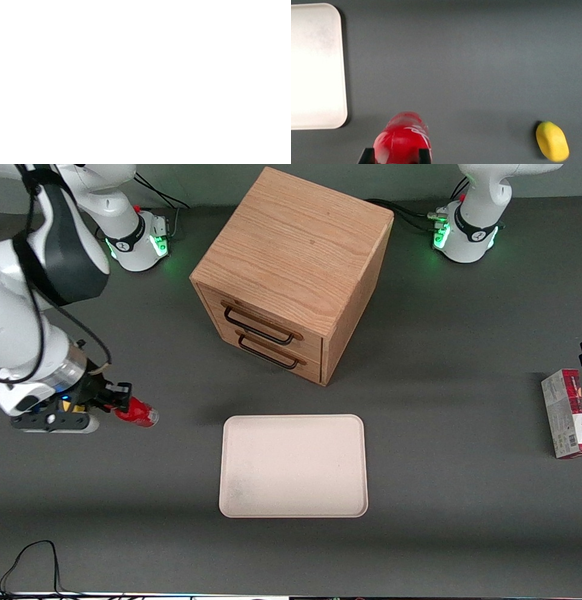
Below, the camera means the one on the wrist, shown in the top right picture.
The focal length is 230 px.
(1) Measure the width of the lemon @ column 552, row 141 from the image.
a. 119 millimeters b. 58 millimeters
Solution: b.
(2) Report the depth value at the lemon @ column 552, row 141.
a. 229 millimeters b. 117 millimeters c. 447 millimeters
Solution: c.
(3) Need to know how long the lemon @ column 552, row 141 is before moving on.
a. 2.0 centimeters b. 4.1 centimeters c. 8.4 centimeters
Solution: c.
